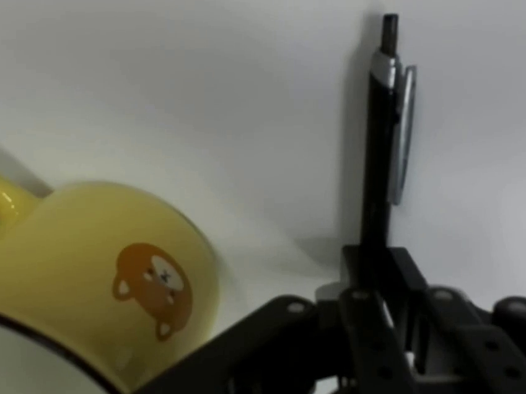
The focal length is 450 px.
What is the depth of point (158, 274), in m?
0.141
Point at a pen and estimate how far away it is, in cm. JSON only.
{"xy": [380, 155], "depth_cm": 15.4}
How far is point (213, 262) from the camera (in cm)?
18.3
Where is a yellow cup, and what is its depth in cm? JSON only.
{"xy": [83, 248], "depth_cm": 13.1}
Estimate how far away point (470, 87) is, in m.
0.147
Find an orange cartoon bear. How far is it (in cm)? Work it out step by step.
Location: (151, 287)
Edge pixels: (119, 253), (187, 320)
Apparent span = sqrt((187 - 119)**2 + (320 - 253)**2) = 95 px
Actual span ~ 2.9 cm
Depth = focal length * actual span / apparent span = 450 * 2.9 / 95 = 13.7 cm
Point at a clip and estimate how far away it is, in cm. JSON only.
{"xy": [404, 136], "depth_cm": 15.3}
